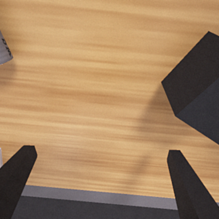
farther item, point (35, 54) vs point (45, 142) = point (45, 142)
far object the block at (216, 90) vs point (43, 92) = point (43, 92)
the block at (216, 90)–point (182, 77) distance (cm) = 2.2
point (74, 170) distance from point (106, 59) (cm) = 11.3
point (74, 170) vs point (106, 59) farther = point (74, 170)
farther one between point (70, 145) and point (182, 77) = point (70, 145)
